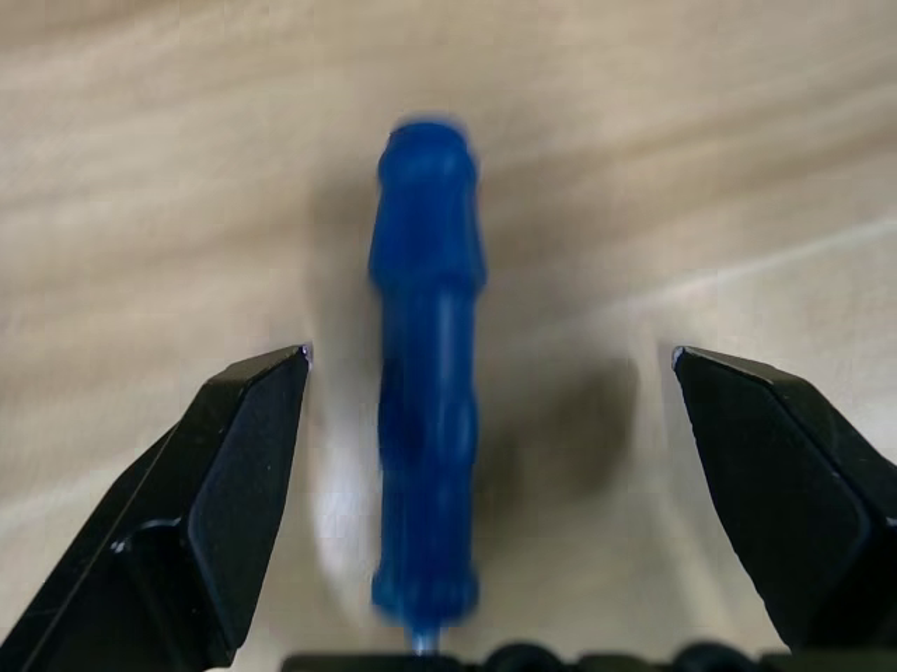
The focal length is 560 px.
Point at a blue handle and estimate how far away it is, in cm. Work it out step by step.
Pixel: (426, 434)
Edges: (381, 385), (473, 385)
Size in pixels = 473 − 381 = 92 px
Physical size ≈ 1.6 cm
Distance from the camera = focal length × physical size / size in pixels = 560 × 1.6 / 92 = 9.7 cm
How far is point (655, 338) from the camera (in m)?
0.118
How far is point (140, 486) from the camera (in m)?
0.063
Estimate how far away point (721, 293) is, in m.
0.121
